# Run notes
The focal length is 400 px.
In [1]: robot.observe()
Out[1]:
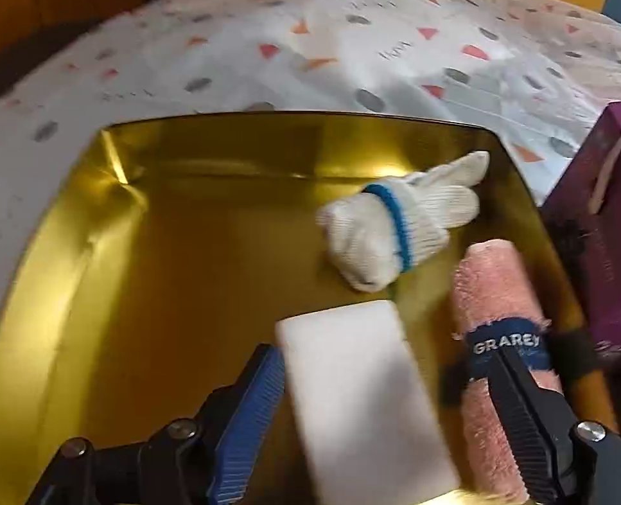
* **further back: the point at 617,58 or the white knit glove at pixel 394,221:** the point at 617,58
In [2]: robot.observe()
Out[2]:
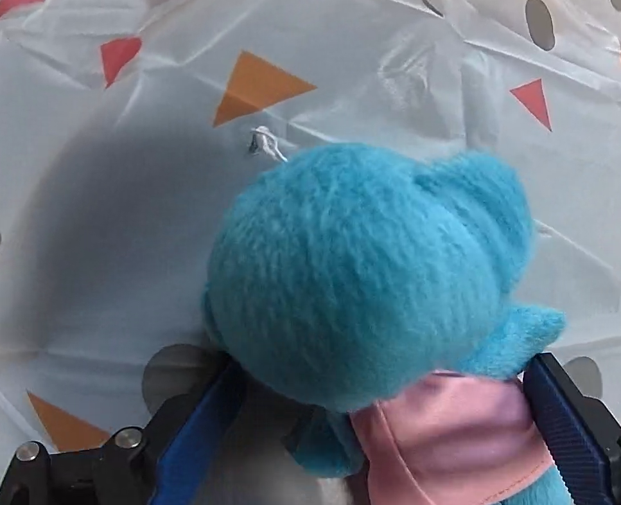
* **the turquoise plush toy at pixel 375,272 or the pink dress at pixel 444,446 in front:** the turquoise plush toy
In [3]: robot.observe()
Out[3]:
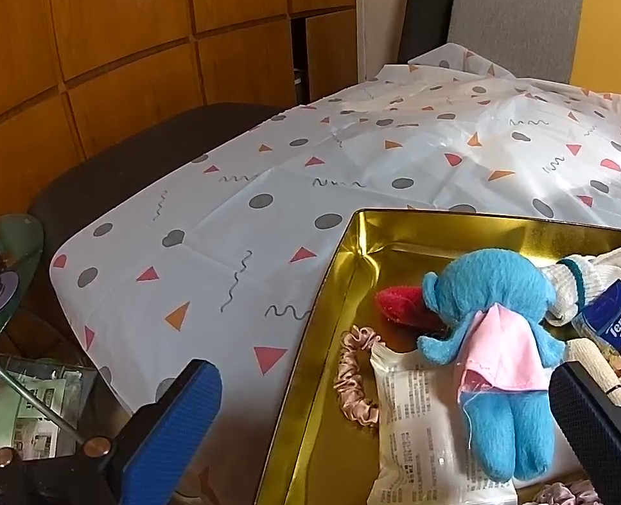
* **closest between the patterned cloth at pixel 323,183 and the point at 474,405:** the point at 474,405
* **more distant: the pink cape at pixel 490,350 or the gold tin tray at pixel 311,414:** the gold tin tray
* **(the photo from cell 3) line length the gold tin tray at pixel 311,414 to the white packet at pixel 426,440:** 9 cm
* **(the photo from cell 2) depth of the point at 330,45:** 12 cm
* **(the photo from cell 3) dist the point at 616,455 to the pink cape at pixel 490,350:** 12 cm
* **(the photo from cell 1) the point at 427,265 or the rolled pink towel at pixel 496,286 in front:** the rolled pink towel at pixel 496,286
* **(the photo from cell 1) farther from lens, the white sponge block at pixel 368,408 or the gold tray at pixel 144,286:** the gold tray
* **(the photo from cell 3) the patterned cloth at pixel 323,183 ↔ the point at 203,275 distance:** 20 cm
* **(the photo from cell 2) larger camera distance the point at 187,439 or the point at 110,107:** the point at 110,107
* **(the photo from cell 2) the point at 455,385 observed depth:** 9 cm
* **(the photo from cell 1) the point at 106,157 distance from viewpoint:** 25 cm
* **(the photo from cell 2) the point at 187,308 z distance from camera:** 12 cm
